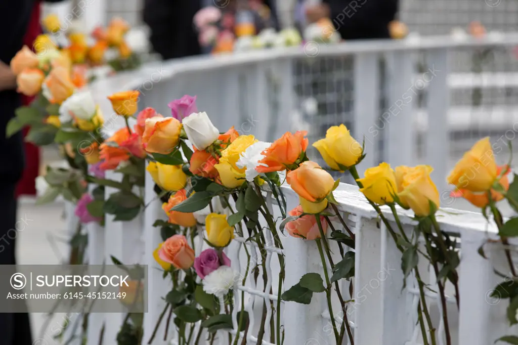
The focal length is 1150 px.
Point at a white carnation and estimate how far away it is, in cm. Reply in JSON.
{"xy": [252, 159], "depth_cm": 147.6}
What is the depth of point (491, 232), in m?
1.303
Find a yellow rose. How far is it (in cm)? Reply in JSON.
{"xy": [339, 148], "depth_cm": 143.3}
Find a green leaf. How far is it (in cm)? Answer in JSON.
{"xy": [194, 202], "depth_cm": 158.0}
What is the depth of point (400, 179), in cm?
136.2
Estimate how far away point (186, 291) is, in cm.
178.1
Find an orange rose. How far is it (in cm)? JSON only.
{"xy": [483, 195], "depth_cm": 130.1}
